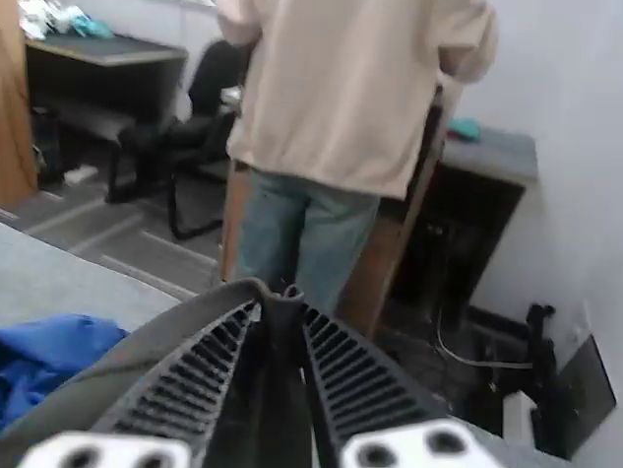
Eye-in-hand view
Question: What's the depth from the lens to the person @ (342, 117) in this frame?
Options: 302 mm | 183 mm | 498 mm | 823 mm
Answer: 823 mm

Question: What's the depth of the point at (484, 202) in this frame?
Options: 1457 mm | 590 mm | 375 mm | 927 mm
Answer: 1457 mm

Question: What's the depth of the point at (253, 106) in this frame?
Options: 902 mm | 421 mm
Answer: 902 mm

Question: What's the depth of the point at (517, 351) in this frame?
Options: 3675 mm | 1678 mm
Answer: 1678 mm

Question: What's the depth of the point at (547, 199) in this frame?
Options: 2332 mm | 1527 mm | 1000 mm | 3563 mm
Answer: 1527 mm

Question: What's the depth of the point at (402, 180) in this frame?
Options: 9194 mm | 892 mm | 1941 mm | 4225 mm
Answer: 892 mm

